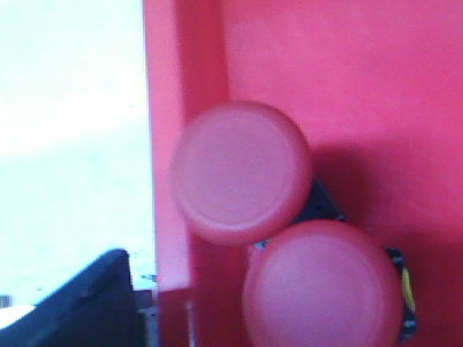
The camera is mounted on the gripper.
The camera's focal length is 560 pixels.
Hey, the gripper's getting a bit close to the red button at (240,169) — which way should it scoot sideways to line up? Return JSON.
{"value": "left"}
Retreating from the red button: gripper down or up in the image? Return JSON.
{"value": "down"}
